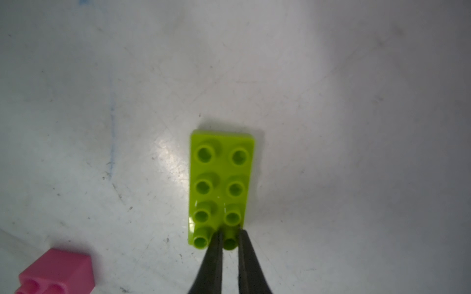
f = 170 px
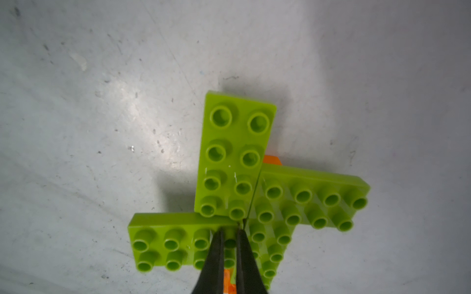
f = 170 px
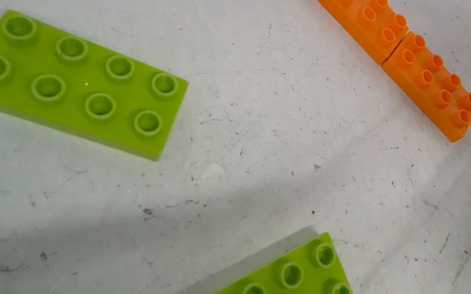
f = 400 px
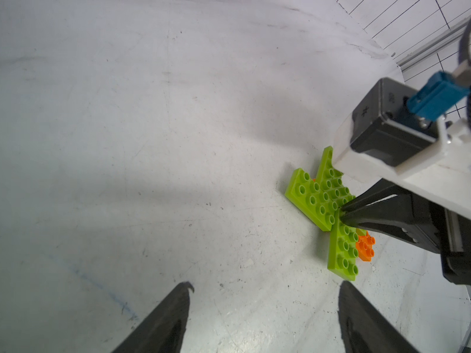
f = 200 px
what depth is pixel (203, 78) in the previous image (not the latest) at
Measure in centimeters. 18.6 cm
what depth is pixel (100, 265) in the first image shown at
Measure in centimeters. 12.0 cm
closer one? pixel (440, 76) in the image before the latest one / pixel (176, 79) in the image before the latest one pixel (176, 79) in the image before the latest one
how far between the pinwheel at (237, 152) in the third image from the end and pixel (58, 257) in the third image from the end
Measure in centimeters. 17.8 cm
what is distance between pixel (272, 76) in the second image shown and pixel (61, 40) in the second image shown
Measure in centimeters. 10.3 cm
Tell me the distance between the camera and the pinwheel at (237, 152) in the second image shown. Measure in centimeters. 7.8 cm
